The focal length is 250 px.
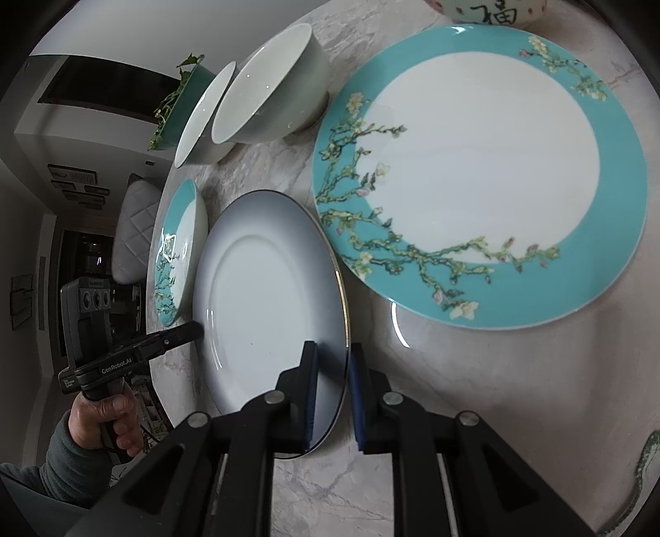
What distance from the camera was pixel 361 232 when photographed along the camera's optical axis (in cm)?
13.1

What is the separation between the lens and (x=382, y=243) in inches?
4.92

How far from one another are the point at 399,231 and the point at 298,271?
0.213 ft

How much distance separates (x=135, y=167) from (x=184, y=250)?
2.025 meters

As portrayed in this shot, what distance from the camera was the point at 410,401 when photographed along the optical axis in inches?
2.91

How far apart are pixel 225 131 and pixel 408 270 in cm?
20.3

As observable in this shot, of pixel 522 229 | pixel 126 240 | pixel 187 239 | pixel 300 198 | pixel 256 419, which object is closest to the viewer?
pixel 256 419

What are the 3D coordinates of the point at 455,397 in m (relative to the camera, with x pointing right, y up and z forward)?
(0.060, -0.054, 0.102)

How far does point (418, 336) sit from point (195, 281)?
0.252 metres

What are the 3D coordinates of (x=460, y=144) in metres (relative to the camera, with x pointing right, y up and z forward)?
(0.069, 0.074, 0.106)

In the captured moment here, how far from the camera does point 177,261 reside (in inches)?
14.46

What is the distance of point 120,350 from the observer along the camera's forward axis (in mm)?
192

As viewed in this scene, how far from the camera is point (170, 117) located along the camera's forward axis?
30.7cm

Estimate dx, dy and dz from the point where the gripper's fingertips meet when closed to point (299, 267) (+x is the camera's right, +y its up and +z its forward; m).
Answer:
(-0.019, 0.047, 0.023)

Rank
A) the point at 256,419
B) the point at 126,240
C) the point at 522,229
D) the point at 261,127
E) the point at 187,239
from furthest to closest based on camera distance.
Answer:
the point at 126,240 > the point at 187,239 > the point at 261,127 > the point at 522,229 > the point at 256,419

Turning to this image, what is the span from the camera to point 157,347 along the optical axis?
0.733ft

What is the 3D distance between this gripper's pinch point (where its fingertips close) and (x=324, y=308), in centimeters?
2.4

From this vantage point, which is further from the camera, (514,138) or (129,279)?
(129,279)

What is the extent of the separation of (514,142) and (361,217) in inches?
3.80

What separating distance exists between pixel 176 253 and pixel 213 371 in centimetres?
24.8

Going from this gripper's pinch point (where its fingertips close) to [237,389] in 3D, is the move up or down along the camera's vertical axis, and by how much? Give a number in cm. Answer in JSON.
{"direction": "down", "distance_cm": 5.8}

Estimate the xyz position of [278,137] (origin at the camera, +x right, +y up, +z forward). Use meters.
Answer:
(-0.039, 0.112, 0.166)

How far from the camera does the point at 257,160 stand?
0.235 metres

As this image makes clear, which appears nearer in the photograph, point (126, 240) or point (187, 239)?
point (187, 239)

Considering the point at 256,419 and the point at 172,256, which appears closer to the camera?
the point at 256,419

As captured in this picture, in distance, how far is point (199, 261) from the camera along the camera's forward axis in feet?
0.834

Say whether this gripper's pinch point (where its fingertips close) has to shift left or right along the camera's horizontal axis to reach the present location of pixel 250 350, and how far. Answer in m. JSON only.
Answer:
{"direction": "left", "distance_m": 0.064}
